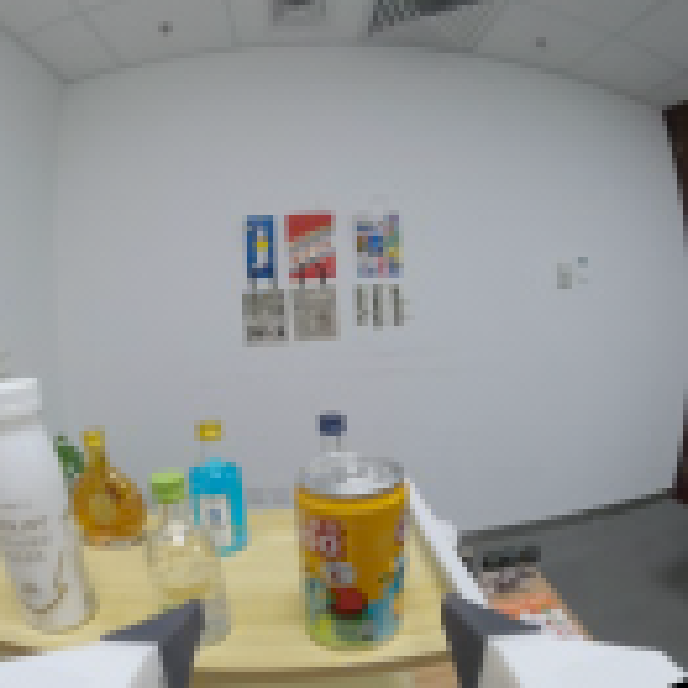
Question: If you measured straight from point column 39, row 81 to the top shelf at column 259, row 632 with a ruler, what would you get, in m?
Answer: 2.39 meters.

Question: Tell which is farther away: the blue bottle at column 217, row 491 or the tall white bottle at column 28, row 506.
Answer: The blue bottle.

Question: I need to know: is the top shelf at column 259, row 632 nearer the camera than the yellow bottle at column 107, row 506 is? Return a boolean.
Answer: True

